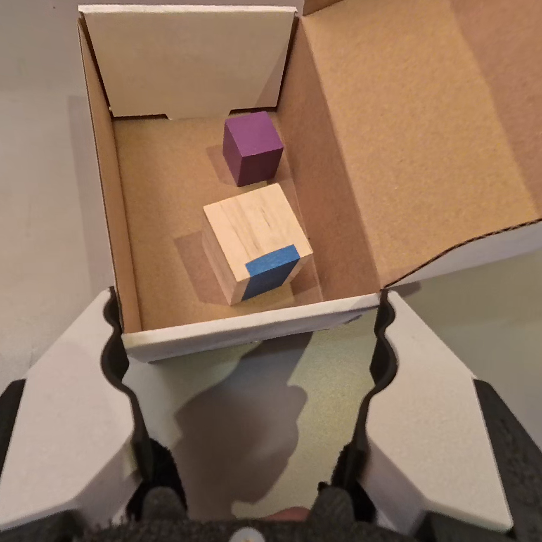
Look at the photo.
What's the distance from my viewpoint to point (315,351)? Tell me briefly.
Point (315,351) appears at a camera distance of 181 mm.
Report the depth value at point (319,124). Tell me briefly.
The image puts point (319,124) at a depth of 179 mm.
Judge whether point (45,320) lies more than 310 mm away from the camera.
No.
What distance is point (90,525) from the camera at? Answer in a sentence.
Seen from the camera, point (90,525) lies at a depth of 54 mm.
